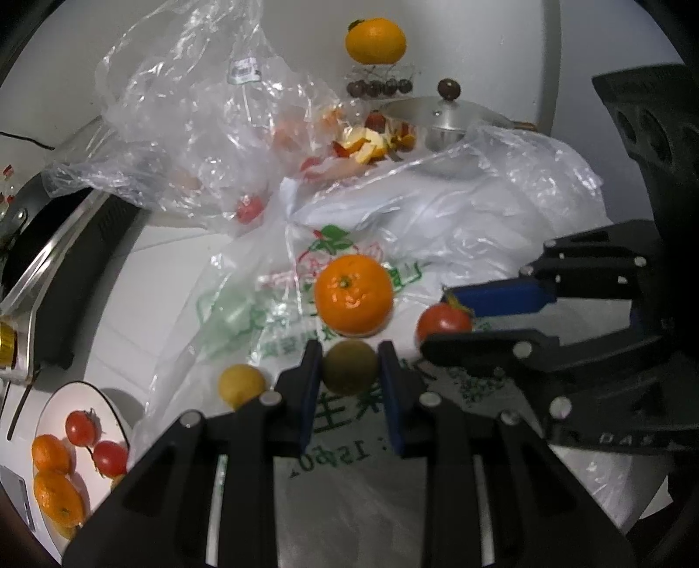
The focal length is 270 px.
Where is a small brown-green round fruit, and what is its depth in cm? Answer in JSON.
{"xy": [349, 366], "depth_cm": 10.6}
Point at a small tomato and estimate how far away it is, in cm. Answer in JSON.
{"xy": [248, 209], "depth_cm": 22.7}
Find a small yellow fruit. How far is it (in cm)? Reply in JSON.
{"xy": [241, 385], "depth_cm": 12.2}
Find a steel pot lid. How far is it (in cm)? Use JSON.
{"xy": [445, 115], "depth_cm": 23.0}
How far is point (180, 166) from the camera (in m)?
0.205
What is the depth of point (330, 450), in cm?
11.6
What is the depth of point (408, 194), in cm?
15.7
